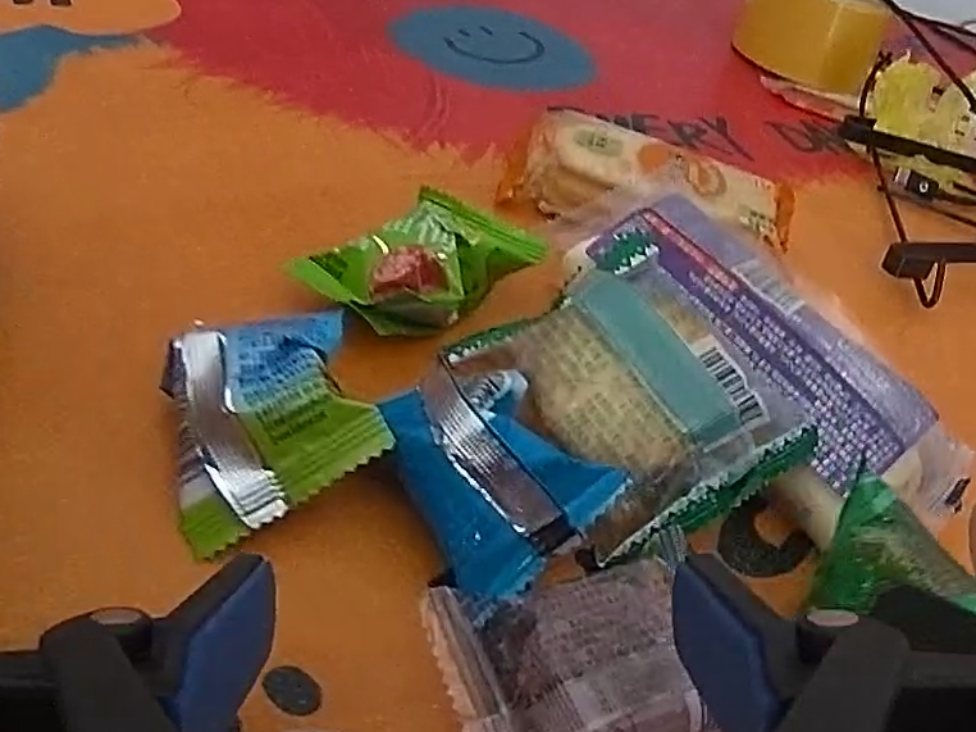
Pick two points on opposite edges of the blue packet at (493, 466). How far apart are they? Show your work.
Actual span ≈ 4.7 cm
Edge pixels: (428, 375), (554, 551)
Span in pixels = sqrt((554 - 428)^2 + (551 - 375)^2) = 216 px
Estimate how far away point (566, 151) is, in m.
0.30
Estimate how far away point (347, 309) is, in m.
0.26
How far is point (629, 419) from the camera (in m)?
0.21
